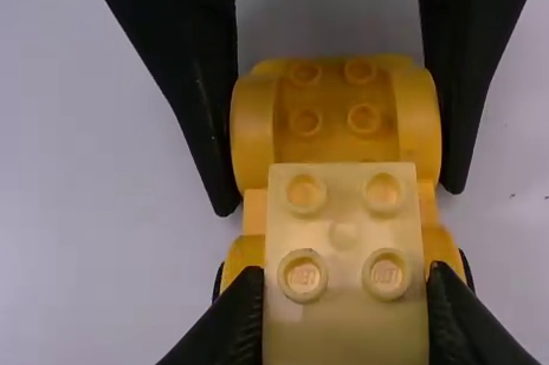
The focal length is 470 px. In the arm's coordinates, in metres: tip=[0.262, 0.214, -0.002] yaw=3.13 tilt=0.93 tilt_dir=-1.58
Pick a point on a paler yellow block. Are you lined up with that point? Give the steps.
Paler yellow block: at (343, 227)
Spot straight below the gripper: (345, 290)
Gap right in the picture ≈ 0.000 m
Gap up in the picture ≈ 0.012 m
Picture right, in the arm's axes = (cos(yaw), sin(yaw)) = (cos(3.13), sin(3.13)) = (-1.000, 0.012)
Picture up, in the arm's axes = (-sin(yaw), cos(yaw)) = (-0.012, -1.000)
Move = gap right × picture right + gap up × picture up = 0.000 × (-1.000, 0.012) + 0.012 × (-0.012, -1.000) = (0.000, -0.012) m
Target = tip + move = (0.262, 0.214) + (0.000, -0.012) = (0.262, 0.202) m
Distance to move = √(0.000² + (-0.012)²) = 0.012 m
Lined up (within 0.02 m)? 0.012 < 0.02, so yes
